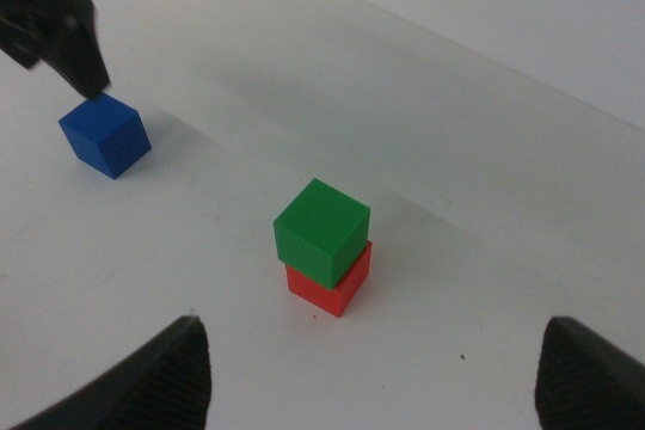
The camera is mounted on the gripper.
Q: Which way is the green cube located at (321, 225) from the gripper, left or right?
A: Left
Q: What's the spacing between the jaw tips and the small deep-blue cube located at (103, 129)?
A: 436 millimeters
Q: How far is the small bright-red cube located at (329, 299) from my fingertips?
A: 312 millimeters
